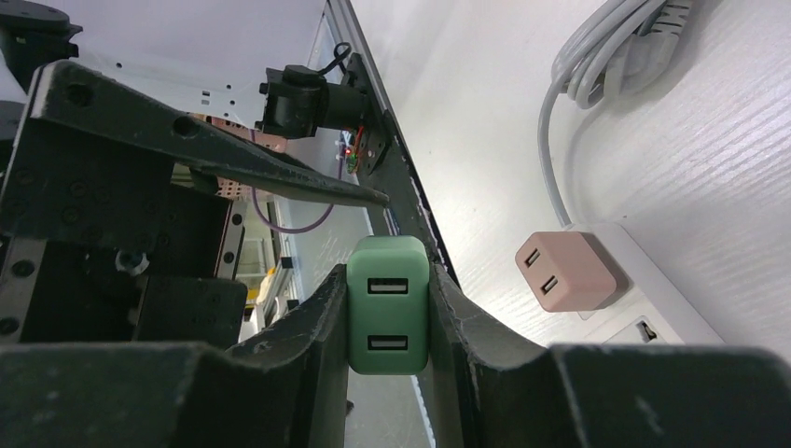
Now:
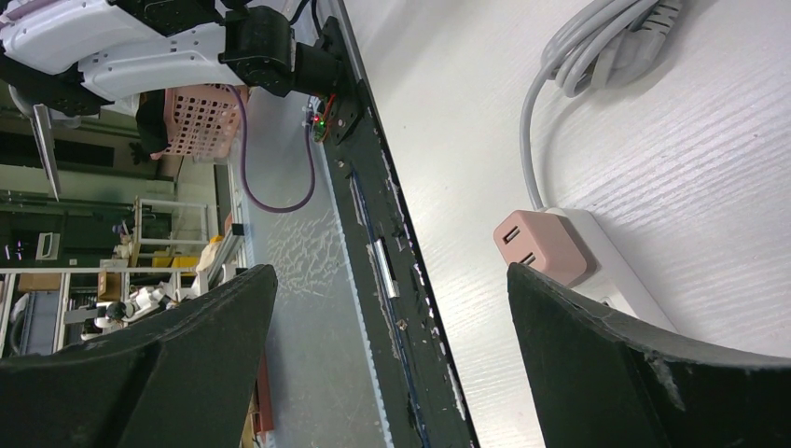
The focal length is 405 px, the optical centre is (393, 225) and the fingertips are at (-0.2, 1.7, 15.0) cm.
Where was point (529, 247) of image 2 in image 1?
[550, 270]
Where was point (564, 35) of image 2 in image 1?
[571, 46]
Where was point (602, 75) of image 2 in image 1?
[613, 84]
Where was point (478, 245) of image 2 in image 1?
[510, 265]
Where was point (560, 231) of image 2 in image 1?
[584, 249]
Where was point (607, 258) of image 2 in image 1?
[641, 273]
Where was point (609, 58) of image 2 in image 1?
[619, 66]
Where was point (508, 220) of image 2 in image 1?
[528, 243]
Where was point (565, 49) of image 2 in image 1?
[573, 60]
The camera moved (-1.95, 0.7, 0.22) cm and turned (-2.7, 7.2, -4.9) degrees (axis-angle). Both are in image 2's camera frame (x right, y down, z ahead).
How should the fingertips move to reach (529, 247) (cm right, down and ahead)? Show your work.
Same point in image 1: (550, 270)
Lens distortion: small
With the camera's turn undone = (550, 270) rotated by (2.7, -7.2, 4.9) degrees = (490, 260)
Parallax in x = 490 - 529 = -39 px
Pixels from centre = 490 - 393 = 97 px
Depth = (focal length * move right - pixels from centre * move ahead) / parallax = (405 * (-1.95) - 97 * 0.22) / (-39) = (-789.75 - 21.34) / (-39) = -811.09 / (-39) = 20.8 cm
Right of the camera = (x - centre x) * depth / focal length = (529 - 393) * 20.8 / 405 = 7.0 cm
Down from the camera = (y - centre y) * depth / focal length = (247 - 225) * 20.8 / 405 = 1.1 cm
Offset = (right, down, depth) - fingertips = (7.0, 1.1, 20.8) - (-0.2, 1.7, 15.0) = (7.2, -0.6, 5.8) cm
If I closed now, would that point be between the fingertips? no
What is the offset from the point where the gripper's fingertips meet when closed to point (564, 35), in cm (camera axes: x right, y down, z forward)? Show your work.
Same point in image 1: (571, 46)
Lens distortion: small
With the camera's turn undone = (571, 46) rotated by (2.7, -7.2, 4.9) degrees = (531, 45)
Parallax in x = 531 - 564 = -33 px
Pixels from centre = 531 - 393 = 138 px
Depth = (focal length * move right - pixels from centre * move ahead) / parallax = (405 * (-1.95) - 138 * 0.22) / (-33) = (-789.75 - 30.36) / (-33) = -820.11 / (-33) = 24.9 cm
Right of the camera: about 10.6 cm
Down from the camera: about -11.8 cm
Offset = (right, down, depth) - fingertips = (10.6, -11.8, 24.9) - (-0.2, 1.7, 15.0) = (10.8, -13.5, 9.9) cm
If I closed now, would that point be between the fingertips? no
